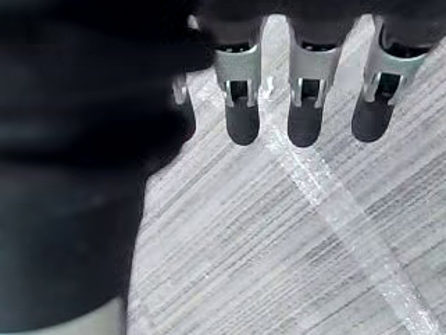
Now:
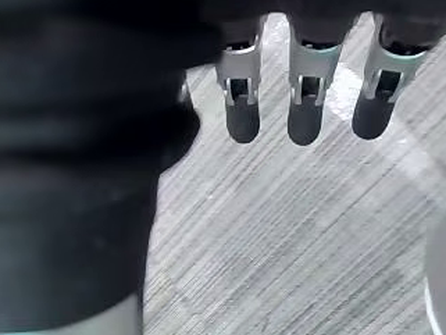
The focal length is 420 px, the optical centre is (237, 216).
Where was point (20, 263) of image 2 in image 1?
on the gripper
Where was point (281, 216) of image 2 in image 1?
[268, 310]
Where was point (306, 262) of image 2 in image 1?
out of view
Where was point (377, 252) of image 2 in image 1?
out of view
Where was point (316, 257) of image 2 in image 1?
out of view
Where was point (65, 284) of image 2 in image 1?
on the gripper
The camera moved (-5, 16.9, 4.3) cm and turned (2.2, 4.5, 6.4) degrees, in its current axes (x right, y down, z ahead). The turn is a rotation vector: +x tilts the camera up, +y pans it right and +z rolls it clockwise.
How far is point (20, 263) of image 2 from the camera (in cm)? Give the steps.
In image 1: it moves with the camera, so can't triangulate
Depth ≈ 6.1 cm
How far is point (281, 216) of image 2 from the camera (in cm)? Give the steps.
In image 1: (268, 310)
Lens distortion: small
With the camera's turn undone = (268, 310) rotated by (-2.2, -4.5, -6.4) degrees = (246, 324)
Shift in y = 324 - 216 = 108 px
Pixels from centre = 324 - 216 = 108 px
Depth = (focal length × move down - pixels from centre × move ahead) / shift = (420 × 16.9 - 108 × 4.3) / 108 = (7098 - 464.4) / 108 = 6633.6 / 108 = 61.4 cm
